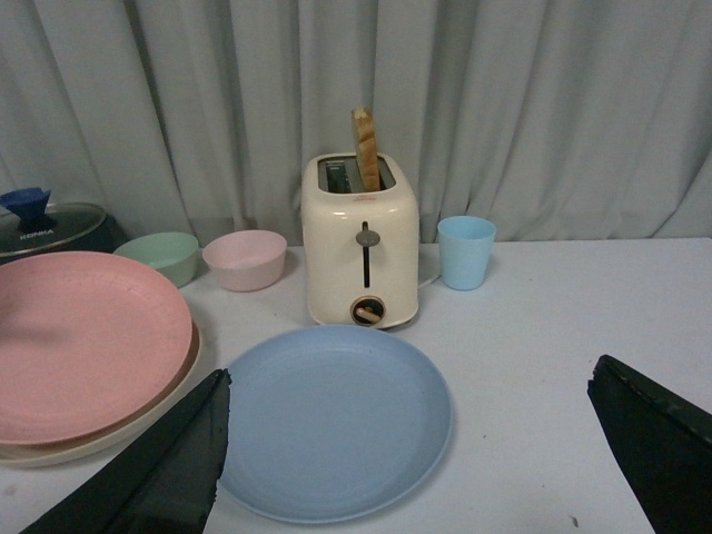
Would the horizontal pixel coordinate of the centre be smaller than that of the pink plate at (x=97, y=327)?
a) no
b) yes
a)

Which direction, right or left, would a camera pan that heads toward the pink plate at (x=97, y=327)?
a) left
b) right
a)

